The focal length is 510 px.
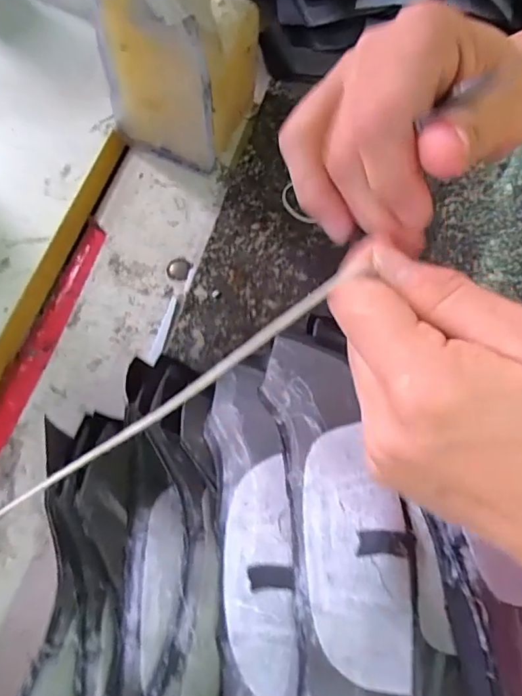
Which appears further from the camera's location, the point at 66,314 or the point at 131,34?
the point at 66,314

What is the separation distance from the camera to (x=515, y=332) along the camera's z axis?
13.7 cm

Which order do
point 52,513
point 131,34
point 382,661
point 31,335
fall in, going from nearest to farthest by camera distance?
point 382,661 → point 52,513 → point 131,34 → point 31,335

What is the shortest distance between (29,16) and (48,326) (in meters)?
0.365

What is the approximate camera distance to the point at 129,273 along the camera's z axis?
489mm

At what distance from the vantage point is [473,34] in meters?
0.162

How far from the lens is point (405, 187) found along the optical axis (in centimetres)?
16.6

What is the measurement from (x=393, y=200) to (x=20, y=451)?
38.9 centimetres

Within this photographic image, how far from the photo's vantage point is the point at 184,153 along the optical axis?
0.514 meters

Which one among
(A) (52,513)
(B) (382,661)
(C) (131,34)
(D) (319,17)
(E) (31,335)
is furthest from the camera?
(D) (319,17)

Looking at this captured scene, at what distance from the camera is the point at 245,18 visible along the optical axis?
439 mm

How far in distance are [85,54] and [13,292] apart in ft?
0.913

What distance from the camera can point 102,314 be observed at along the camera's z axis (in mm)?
478

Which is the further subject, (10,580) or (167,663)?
(10,580)

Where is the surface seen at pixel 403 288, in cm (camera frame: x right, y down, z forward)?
(4.4, -1.9, 15.5)

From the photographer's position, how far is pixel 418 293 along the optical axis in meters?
0.153

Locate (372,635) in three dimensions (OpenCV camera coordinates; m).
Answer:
(0.062, 0.158, 0.290)

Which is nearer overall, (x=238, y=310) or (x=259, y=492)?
(x=259, y=492)

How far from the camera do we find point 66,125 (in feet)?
1.698

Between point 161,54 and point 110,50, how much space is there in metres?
0.062

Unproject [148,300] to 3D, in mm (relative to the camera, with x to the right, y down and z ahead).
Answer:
(-108, -47, 484)

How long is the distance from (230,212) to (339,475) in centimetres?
28.0

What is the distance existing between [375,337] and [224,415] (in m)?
0.267
